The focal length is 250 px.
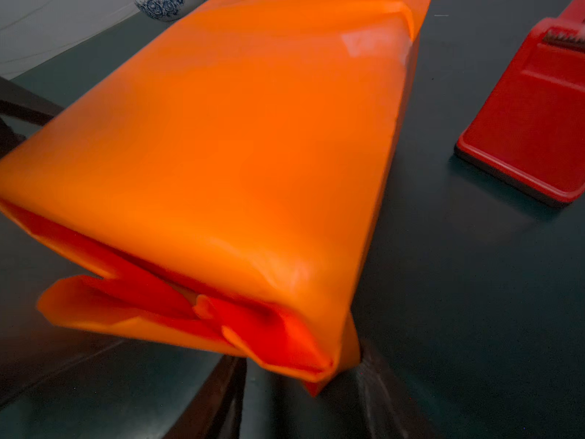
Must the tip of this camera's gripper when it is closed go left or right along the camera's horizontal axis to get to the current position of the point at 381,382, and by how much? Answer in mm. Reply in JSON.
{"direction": "right", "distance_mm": 25}

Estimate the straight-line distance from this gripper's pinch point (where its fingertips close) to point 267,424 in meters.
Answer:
0.034

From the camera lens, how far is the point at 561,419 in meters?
0.088

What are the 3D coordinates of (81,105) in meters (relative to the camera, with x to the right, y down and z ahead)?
(-0.077, -0.039, 0.089)

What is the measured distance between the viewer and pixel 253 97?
0.083 m

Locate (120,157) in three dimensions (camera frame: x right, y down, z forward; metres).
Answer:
(-0.053, -0.018, 0.076)

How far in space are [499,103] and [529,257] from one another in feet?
0.239

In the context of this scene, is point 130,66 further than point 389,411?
Yes

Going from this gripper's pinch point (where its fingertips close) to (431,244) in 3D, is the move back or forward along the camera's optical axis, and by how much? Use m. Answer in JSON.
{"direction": "forward", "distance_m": 0.033}

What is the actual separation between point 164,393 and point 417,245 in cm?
14.1

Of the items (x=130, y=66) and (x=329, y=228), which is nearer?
(x=329, y=228)

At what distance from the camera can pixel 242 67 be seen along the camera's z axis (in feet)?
0.306

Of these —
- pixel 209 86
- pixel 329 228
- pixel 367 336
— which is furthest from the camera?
pixel 367 336

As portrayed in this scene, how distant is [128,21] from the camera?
1.496 feet

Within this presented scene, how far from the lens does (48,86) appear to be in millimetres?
346

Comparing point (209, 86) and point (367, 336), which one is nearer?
point (209, 86)

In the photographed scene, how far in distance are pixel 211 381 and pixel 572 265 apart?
0.526 ft

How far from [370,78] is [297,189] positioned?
0.048 meters

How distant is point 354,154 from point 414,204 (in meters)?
0.092

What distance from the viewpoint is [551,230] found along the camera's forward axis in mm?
121

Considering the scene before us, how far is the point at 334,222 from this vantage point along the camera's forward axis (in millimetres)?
63

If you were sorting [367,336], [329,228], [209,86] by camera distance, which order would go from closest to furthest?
[329,228]
[209,86]
[367,336]

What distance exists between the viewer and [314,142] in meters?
0.071

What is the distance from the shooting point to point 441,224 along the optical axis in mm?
134

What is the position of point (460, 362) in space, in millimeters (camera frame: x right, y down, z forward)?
(69, 55, 101)

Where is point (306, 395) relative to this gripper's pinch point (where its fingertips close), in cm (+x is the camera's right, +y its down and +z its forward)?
(0.5, 2.2, 1.0)

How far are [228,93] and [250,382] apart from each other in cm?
11.3
